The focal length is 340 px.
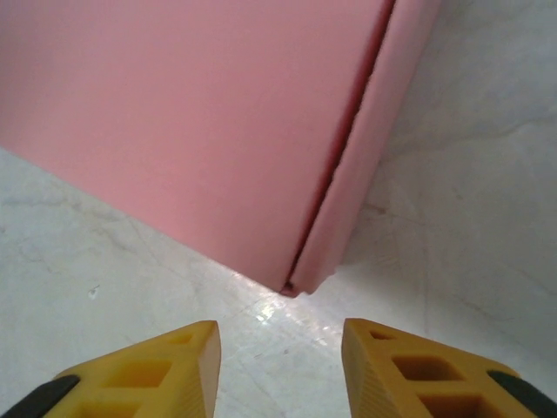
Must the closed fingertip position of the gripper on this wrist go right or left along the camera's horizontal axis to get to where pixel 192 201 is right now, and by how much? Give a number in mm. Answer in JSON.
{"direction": "left", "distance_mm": 24}

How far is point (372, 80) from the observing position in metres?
0.075

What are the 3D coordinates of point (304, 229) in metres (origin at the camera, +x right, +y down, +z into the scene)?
(0.007, 0.005, 0.081)

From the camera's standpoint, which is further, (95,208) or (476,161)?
(95,208)

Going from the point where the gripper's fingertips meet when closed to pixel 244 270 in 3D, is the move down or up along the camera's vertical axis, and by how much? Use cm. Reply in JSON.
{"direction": "up", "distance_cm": 2.0}

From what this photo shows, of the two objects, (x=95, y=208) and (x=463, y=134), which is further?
(x=95, y=208)

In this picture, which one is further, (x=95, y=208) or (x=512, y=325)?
(x=95, y=208)

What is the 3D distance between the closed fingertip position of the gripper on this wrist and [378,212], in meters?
0.054

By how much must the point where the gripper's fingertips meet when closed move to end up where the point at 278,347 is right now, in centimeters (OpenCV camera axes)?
(0.0, 2.1, 4.7)

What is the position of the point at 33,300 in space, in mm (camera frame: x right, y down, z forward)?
(-152, 57, 213)

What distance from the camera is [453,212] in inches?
4.23

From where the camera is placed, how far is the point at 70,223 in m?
0.190

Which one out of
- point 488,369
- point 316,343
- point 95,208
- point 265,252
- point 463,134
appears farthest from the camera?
point 95,208

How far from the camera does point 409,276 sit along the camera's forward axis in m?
0.115

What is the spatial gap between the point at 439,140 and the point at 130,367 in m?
0.105

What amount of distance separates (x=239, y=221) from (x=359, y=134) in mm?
36

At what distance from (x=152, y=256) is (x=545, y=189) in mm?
155

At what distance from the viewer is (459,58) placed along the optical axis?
0.103 metres

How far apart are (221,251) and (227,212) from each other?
0.010 metres

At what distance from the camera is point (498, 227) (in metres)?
0.103

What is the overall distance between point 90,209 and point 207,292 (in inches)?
3.27

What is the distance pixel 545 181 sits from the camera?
0.097 m

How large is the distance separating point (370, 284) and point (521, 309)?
0.045 metres

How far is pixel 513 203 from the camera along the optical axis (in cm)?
10.0

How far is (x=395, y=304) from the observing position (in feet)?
0.387

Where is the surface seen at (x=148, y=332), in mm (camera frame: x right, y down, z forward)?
(-64, 62, 172)

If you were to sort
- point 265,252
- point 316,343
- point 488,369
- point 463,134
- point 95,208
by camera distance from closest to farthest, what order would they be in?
1. point 488,369
2. point 265,252
3. point 463,134
4. point 316,343
5. point 95,208
